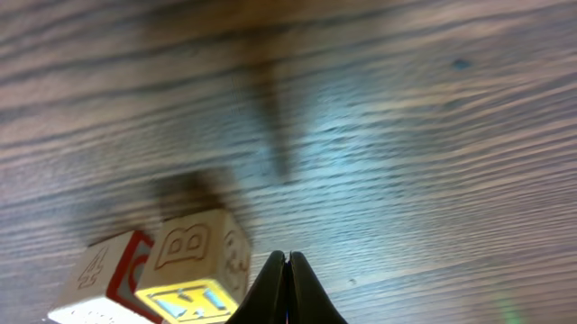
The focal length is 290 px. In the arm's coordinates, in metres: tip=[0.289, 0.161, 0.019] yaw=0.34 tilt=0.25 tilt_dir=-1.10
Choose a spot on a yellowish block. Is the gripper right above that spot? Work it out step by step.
Yellowish block: pixel (193, 283)
Where the gripper would land: (283, 207)
Offset right in the image ≈ -0.029 m
Offset up in the image ≈ -0.002 m
Image right, in the arm's axes = (cos(yaw), sin(yaw)) = (cos(0.34), sin(0.34)) = (0.943, 0.333)
Image up, in the arm's axes = (-sin(yaw), cos(yaw)) = (-0.333, 0.943)
Move = offset right * image right + offset up * image up = -0.029 * (0.943, 0.333) + (-0.002) * (-0.333, 0.943) = (-0.027, -0.012) m
Goal = tip + move = (0.289, 0.161) + (-0.027, -0.012) = (0.262, 0.149) m
Length of the move = sqrt((-0.027)^2 + (-0.012)^2) = 0.030 m
Lined up (within 0.02 m)? 0.030 >= 0.02, so no
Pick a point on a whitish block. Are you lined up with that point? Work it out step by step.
Whitish block: pixel (96, 301)
Where the gripper would land: (283, 207)
Offset right in the image ≈ -0.066 m
Offset up in the image ≈ -0.016 m
Image right, in the arm's axes = (cos(yaw), sin(yaw)) = (cos(0.34), sin(0.34)) = (0.943, 0.333)
Image up, in the arm's axes = (-sin(yaw), cos(yaw)) = (-0.333, 0.943)
Move = offset right * image right + offset up * image up = -0.066 * (0.943, 0.333) + (-0.016) * (-0.333, 0.943) = (-0.057, -0.037) m
Goal = tip + move = (0.289, 0.161) + (-0.057, -0.037) = (0.232, 0.124) m
Length of the move = sqrt((-0.057)^2 + (-0.037)^2) = 0.068 m
Lined up (within 0.02 m)? 0.068 >= 0.02, so no
